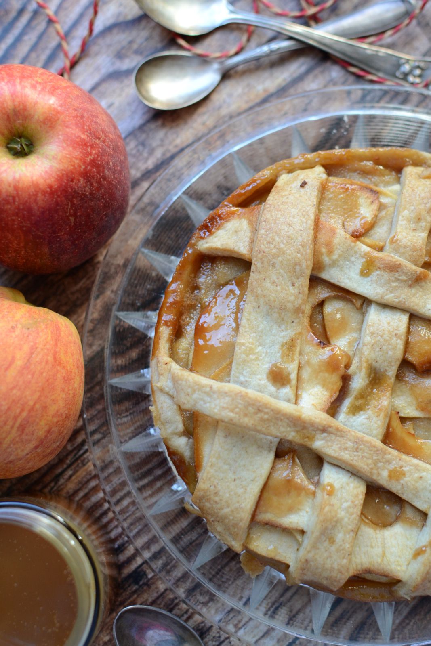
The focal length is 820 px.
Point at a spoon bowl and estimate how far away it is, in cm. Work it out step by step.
Pixel: (175, 79)
Edges: (135, 84), (221, 74)
Span in pixels = sqrt((221 - 135)^2 + (84 - 74)^2) = 87 px
True span ≈ 4.3 cm
Depth = focal length * true span / span in pixels = 820 * 4.3 / 87 = 40.5 cm
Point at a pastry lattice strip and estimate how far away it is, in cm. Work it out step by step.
Pixel: (265, 353)
Edges: (223, 541), (303, 172)
Span in pixels = sqrt((303 - 223)^2 + (541 - 172)^2) = 378 px
True span ≈ 15.2 cm
Depth = focal length * true span / span in pixels = 820 * 15.2 / 378 = 33.0 cm
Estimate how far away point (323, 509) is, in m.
0.32
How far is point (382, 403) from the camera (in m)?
0.32
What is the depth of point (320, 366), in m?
0.33
